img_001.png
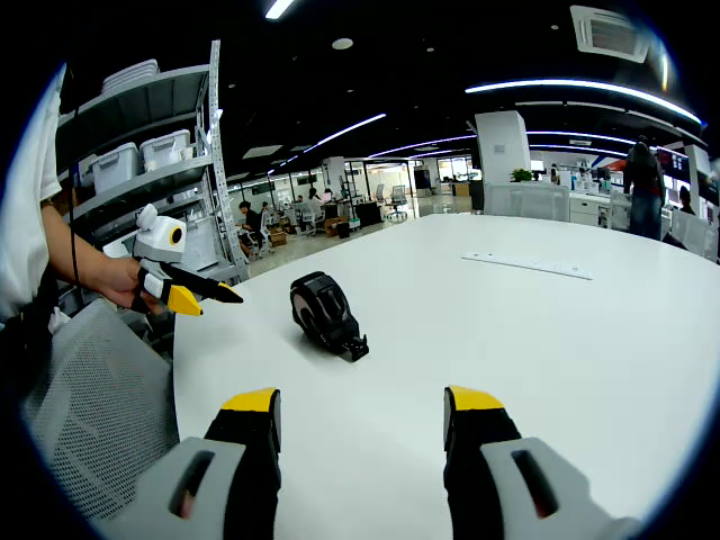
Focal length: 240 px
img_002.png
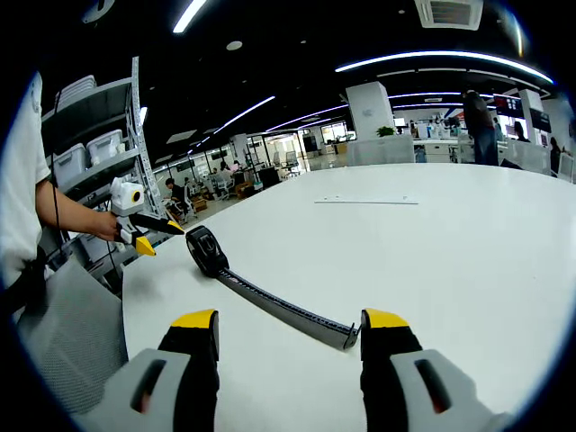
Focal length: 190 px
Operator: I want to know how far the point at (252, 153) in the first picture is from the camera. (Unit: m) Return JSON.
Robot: {"answer_m": 4.43}
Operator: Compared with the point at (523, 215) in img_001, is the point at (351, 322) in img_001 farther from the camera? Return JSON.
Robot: {"answer": false}
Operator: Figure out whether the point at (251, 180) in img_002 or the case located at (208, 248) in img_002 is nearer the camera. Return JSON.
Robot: {"answer": "case located at (208, 248) in img_002"}
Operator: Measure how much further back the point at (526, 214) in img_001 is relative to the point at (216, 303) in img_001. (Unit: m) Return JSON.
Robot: {"answer_m": 0.38}
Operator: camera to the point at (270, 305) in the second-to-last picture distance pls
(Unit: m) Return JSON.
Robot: {"answer_m": 0.43}
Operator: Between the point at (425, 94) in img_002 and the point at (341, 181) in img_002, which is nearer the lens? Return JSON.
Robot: {"answer": "point at (341, 181) in img_002"}
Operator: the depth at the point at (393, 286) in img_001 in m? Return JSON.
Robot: {"answer_m": 0.42}
